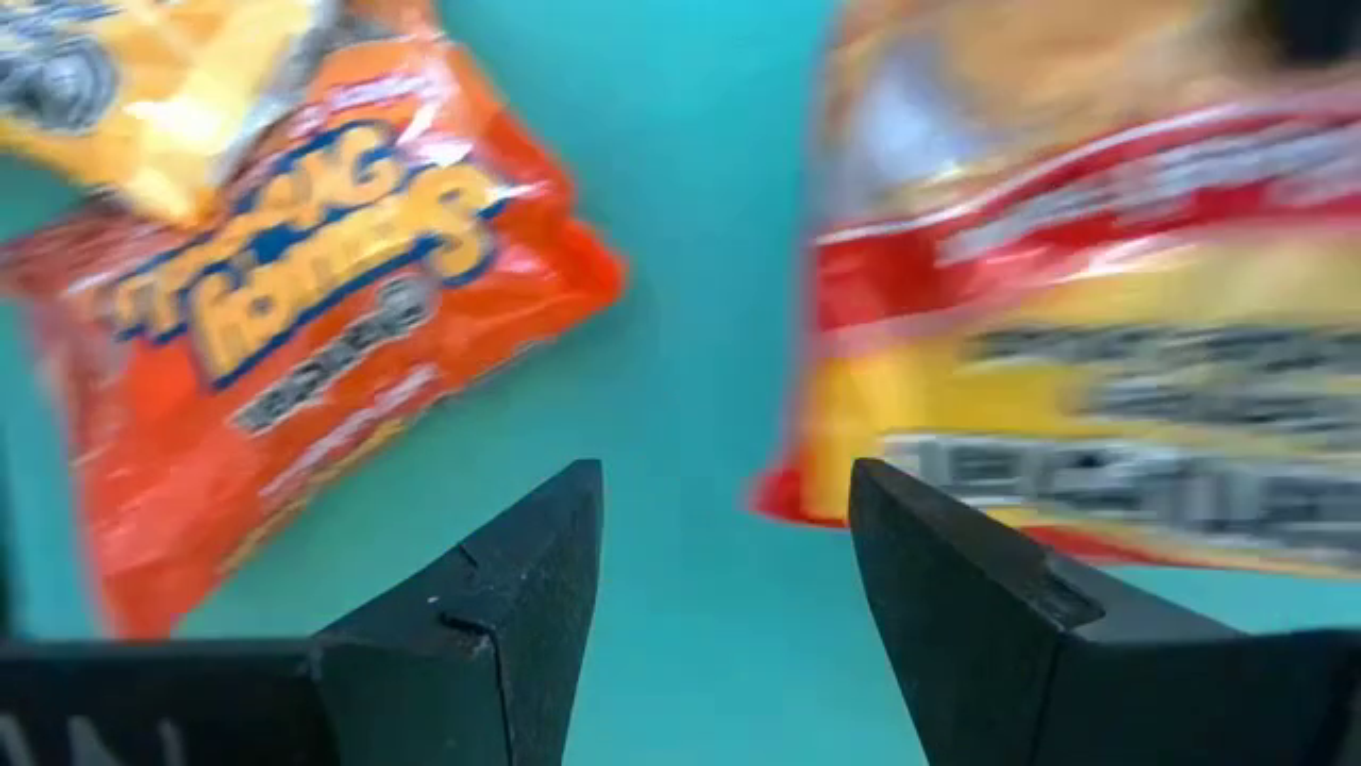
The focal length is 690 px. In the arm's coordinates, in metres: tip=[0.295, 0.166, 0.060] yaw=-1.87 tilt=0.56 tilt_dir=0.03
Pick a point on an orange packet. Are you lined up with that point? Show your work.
Orange packet: pixel (296, 298)
Spot straight below the gripper: (770, 500)
Error right in the picture: about -0.097 m
Error up in the picture: about 0.042 m
Picture right, in the arm's axes = (cos(yaw), sin(yaw)) = (cos(-1.87), sin(-1.87)) = (-0.295, -0.956)
Picture up, in the arm's axes = (-sin(yaw), cos(yaw)) = (0.956, -0.295)
Move = error right * picture right + error up * picture up = -0.097 * (-0.295, -0.956) + 0.042 * (0.956, -0.295) = (0.069, 0.080) m
Target = tip + move = (0.295, 0.166) + (0.069, 0.080) = (0.364, 0.246) m
Length of the move = sqrt(0.069^2 + 0.080^2) = 0.106 m
Lined up (within 0.02 m)? 0.106 >= 0.02, so no
